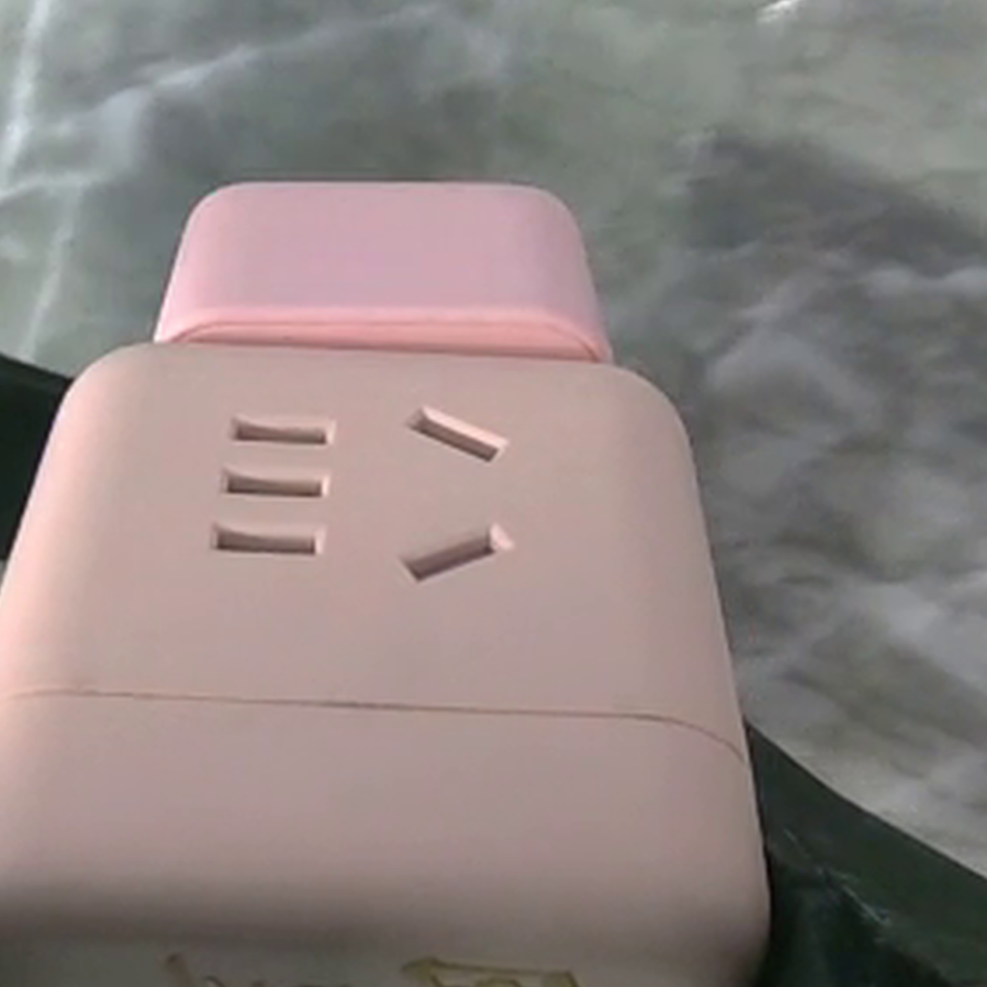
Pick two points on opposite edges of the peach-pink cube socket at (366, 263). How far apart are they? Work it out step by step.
True size ≈ 4.0 cm
Edge pixels: (179, 256), (589, 273)
Size in pixels = √((589 − 179)² + (273 − 256)²) = 410 px
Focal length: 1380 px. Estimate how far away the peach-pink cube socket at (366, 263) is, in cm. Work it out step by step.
Distance = focal length × true size ÷ size in pixels = 1380 × 4.0 ÷ 410 = 13.5 cm
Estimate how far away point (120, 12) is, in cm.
24.9
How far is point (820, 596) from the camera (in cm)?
20.9
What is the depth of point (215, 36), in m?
0.24
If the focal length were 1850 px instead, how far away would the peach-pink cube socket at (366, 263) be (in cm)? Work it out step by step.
Distance = focal length × true size ÷ size in pixels = 1850 × 4.0 ÷ 410 = 18.0 cm
